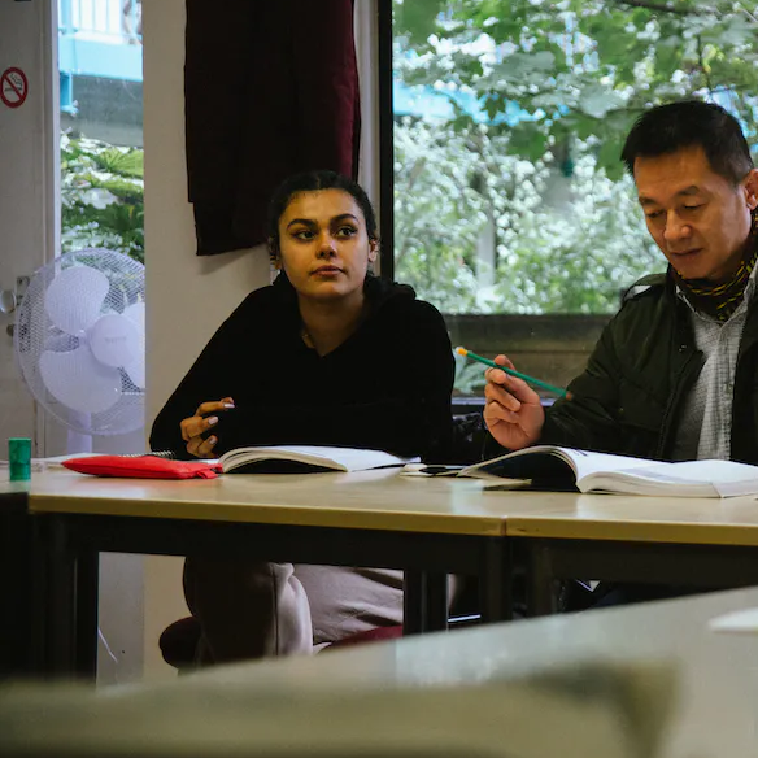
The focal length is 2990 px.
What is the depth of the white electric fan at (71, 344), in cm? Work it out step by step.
Edge pixels: (81, 248), (81, 439)
Physical size ≈ 34.0 cm
Size in the image = 439 − 248 = 191 px
Depth = focal length × physical size ÷ size in the image = 2990 × 34.0 ÷ 191 = 532.3 cm
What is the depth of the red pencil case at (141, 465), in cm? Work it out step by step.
Edge pixels: (63, 466), (221, 466)
Physical size ≈ 22.6 cm
Size in the image = 221 − 63 = 158 px
Depth = focal length × physical size ÷ size in the image = 2990 × 22.6 ÷ 158 = 427.7 cm
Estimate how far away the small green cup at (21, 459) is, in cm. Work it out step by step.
Edge pixels: (19, 437), (19, 482)
Physical size ≈ 6.4 cm
Size in the image = 482 − 437 = 45 px
Depth = focal length × physical size ÷ size in the image = 2990 × 6.4 ÷ 45 = 425.2 cm
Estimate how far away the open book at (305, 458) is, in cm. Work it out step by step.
Edge pixels: (218, 462), (414, 459)
Physical size ≈ 28.2 cm
Size in the image = √((414 − 218)² + (462 − 459)²) = 196 px
Depth = focal length × physical size ÷ size in the image = 2990 × 28.2 ÷ 196 = 430.2 cm
